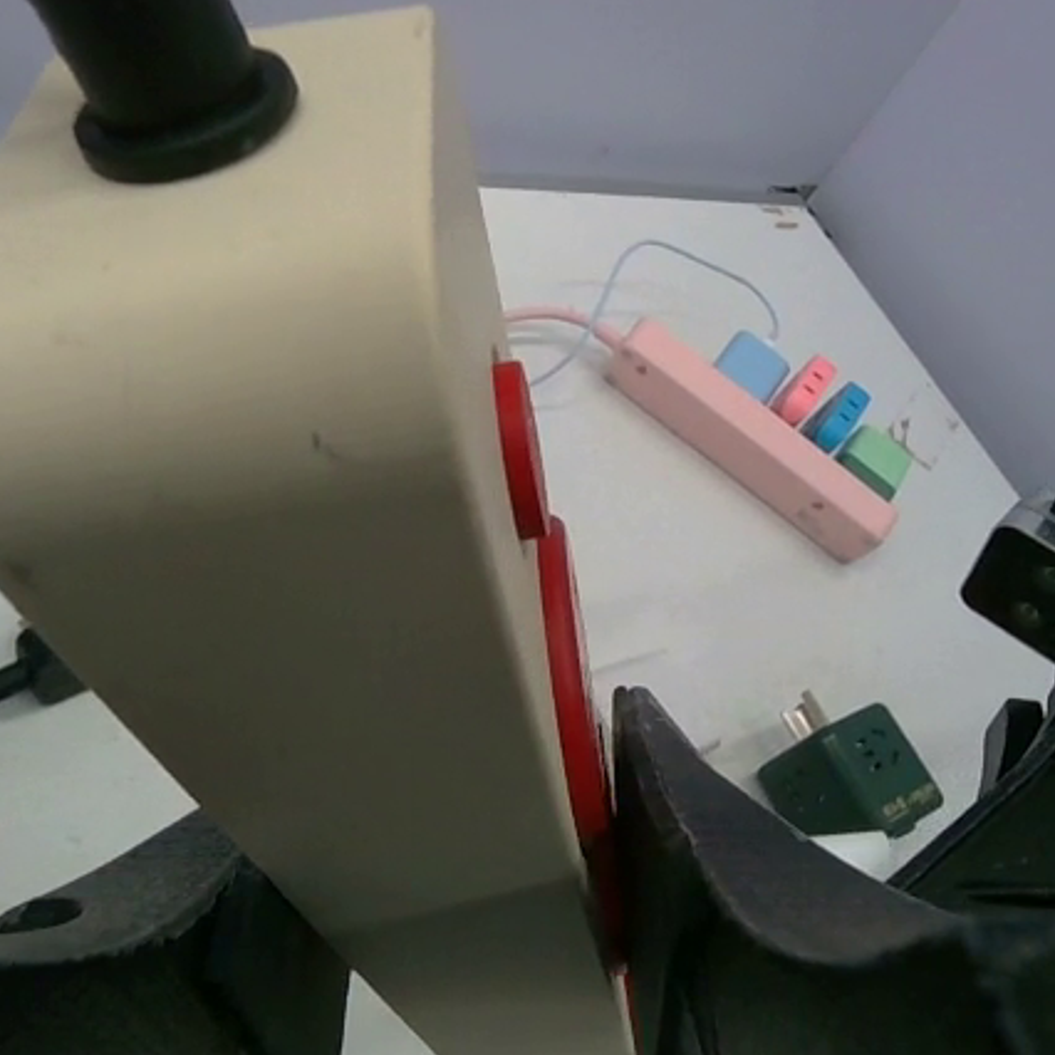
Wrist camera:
the depth move for the pink power strip to reach the beige socket block at x=201, y=417, relative to the camera, is closer
The horizontal direction the pink power strip must move in the image to reach the beige socket block at x=201, y=417 is left.
